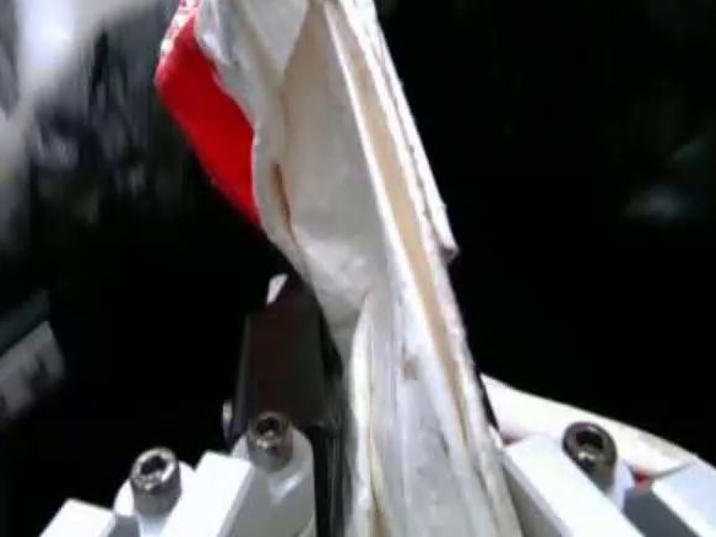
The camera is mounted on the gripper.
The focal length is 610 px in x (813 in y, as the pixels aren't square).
point [308, 326] camera depth (inches): 4.2
nearer item, point [227, 123] vs point [4, 37]: point [227, 123]
point [31, 329] camera distance (inches): 6.0
farthest of point [239, 118] and point [10, 104]: point [10, 104]
